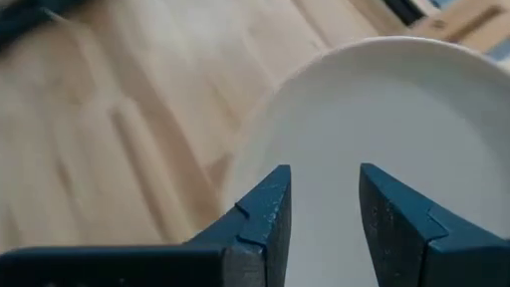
The remaining forward travel before the fingers are even with the plate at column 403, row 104 is 93 mm.
The sideways correction needed to align the end effector with the plate is 55 mm right.
